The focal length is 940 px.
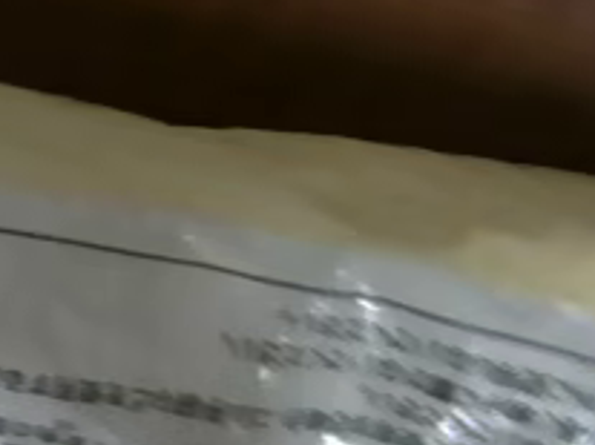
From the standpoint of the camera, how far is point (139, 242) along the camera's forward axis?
8.5 centimetres

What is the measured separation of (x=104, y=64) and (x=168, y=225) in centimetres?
2.1

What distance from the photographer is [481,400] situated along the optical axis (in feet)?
0.303

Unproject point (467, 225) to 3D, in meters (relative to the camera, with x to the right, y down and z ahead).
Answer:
(0.015, 0.001, 0.093)

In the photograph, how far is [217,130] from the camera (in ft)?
0.307

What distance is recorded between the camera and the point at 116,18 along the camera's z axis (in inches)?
3.75

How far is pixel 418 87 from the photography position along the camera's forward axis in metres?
0.098

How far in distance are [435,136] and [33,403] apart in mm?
48

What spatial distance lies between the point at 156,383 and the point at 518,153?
0.043 meters

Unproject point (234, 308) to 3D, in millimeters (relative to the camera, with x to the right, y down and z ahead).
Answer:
(-6, 8, 86)

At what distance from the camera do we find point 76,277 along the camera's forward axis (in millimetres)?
83

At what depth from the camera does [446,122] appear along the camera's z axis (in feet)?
0.325

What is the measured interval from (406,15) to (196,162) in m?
0.025

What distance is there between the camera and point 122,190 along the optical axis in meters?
0.085

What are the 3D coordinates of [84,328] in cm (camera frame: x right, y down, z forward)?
(-1.9, 1.0, 8.3)

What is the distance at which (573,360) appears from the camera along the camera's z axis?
0.094m
